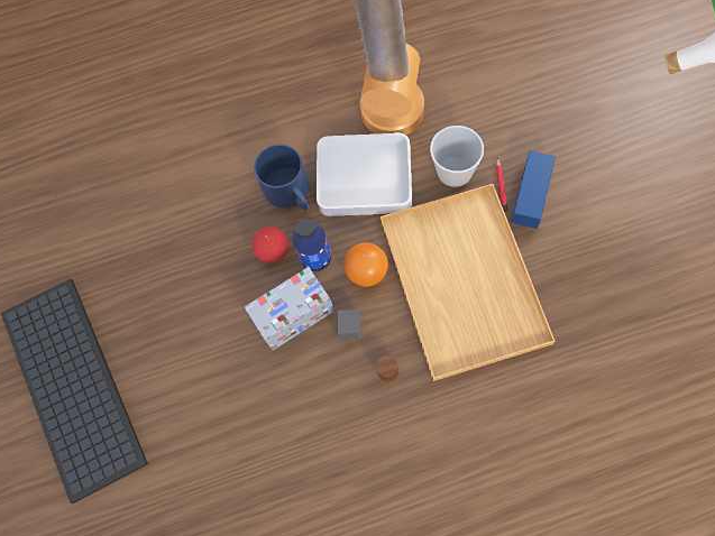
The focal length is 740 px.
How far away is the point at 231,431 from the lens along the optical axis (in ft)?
3.98

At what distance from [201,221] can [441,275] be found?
44.3cm

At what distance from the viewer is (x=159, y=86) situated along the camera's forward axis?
1.45 m

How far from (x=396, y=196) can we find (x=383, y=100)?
171 mm

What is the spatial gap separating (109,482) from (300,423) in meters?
0.31

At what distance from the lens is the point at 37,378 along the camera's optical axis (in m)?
1.25

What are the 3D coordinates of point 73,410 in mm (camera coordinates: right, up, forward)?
(-464, -234, 1228)

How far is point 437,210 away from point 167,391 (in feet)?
1.83

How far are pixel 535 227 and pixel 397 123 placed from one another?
31.0cm

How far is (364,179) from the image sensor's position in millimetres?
1347

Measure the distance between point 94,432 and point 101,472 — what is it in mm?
67

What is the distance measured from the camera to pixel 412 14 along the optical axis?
1.47 metres

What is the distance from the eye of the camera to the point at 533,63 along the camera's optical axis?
1.41 metres

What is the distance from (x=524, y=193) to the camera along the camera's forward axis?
4.168 feet

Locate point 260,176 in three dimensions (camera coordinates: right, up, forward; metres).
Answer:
(-0.171, 0.163, 1.326)

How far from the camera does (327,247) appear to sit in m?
1.25

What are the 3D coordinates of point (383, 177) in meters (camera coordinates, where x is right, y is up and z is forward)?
(0.047, 0.164, 1.346)

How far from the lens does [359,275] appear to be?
1.23 m
